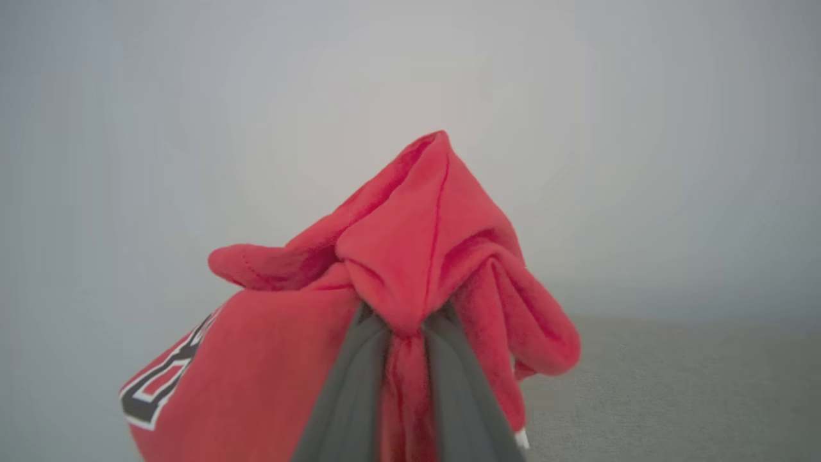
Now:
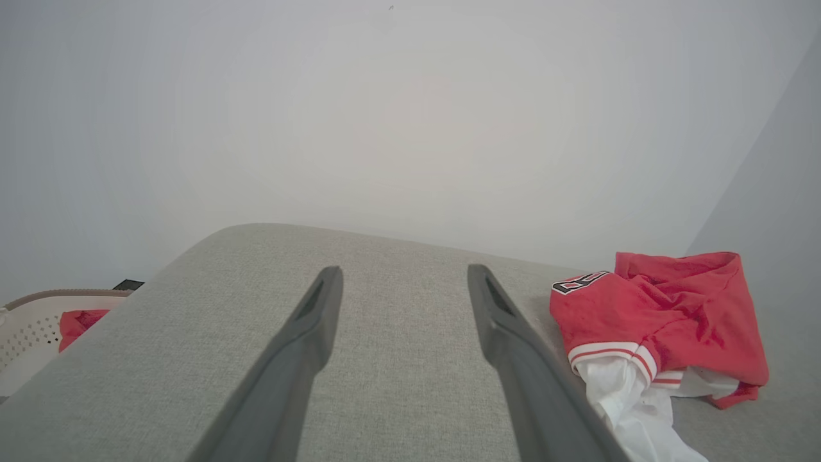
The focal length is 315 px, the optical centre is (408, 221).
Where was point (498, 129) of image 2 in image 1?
[658, 187]
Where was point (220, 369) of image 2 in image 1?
out of view
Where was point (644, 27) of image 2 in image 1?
out of view
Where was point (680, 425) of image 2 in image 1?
out of view
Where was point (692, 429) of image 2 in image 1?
out of view
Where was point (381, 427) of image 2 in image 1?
out of view
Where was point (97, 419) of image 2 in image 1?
out of view
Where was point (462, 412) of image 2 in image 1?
out of view
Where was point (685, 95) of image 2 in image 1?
out of view
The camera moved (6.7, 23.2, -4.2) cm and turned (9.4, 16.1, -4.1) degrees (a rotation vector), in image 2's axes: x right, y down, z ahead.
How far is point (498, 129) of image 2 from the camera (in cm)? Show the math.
Same point in image 1: (658, 187)
Lens distortion: small
Without the rotation = (658, 187) rotated by (-9.4, -16.1, 4.1) degrees = (537, 253)
Disparity in y = 253 − 129 = 124 px
Pixels from centre = 253 − 221 = 32 px
Depth = (focal length × move down − pixels from centre × move ahead) ÷ disparity = (315 × 23.2 − 32 × (-4.2)) ÷ 124 = (7308 − (-134.4)) ÷ 124 = 7442.4 ÷ 124 = 60.0 cm
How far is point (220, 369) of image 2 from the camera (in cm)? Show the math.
Same point in image 1: out of view, so can't triangulate
Depth by eye ≈ 25.7 cm
